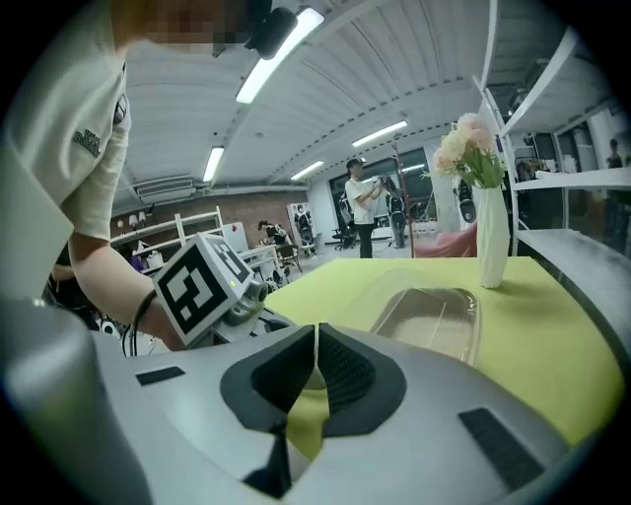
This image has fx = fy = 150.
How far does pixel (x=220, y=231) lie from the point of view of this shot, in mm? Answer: 3444 mm
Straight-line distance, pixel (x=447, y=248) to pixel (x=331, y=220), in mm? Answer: 4517 mm
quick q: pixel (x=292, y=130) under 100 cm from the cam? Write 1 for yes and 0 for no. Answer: 0
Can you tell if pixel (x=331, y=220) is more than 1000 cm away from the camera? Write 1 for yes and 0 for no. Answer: 0
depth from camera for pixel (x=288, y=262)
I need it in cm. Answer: 379.8 cm
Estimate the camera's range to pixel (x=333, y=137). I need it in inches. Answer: 108.6 in
